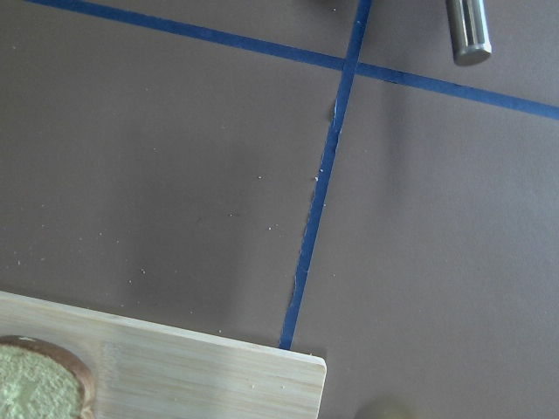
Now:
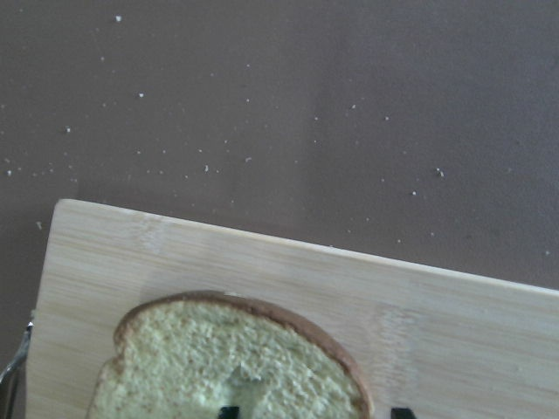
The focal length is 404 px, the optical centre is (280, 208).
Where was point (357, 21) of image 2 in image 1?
[101, 187]
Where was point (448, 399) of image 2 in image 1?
[133, 385]
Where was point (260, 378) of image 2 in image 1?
[34, 380]
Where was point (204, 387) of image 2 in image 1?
[6, 386]
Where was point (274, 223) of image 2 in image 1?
[56, 295]
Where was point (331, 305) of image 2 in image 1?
[78, 341]
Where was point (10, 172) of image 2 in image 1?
out of view
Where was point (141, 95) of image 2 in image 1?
out of view
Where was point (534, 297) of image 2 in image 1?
[172, 336]
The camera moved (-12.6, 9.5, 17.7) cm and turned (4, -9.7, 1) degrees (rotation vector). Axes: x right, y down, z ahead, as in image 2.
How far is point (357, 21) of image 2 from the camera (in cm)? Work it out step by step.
Match in image 1: (101, 187)
Lens distortion: small
With the camera's turn undone = (101, 187) rotated by (-4, 9.7, -1) degrees = (178, 218)
Disparity in y = 218 − 21 = 197 px
Pixels from centre = 218 − 208 = 10 px
Depth = (focal length × move down − pixels from centre × move ahead) ÷ disparity = (404 × 9.5 − 10 × 17.7) ÷ 197 = (3838 − 177) ÷ 197 = 3661 ÷ 197 = 18.6 cm
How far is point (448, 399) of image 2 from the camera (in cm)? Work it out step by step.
Match in image 1: (133, 385)
Lens distortion: small
With the camera's turn undone = (133, 385) rotated by (-4, 9.7, -1) degrees = (206, 413)
Disparity in x = 206 − 448 = -242 px
Pixels from centre = 206 − 280 = -74 px
Depth = (focal length × move right − pixels from centre × move ahead) ÷ disparity = (404 × (-12.6) − (-74) × 17.7) ÷ (-242) = (-5090.4 − (-1309.8)) ÷ (-242) = -3780.6 ÷ (-242) = 15.6 cm
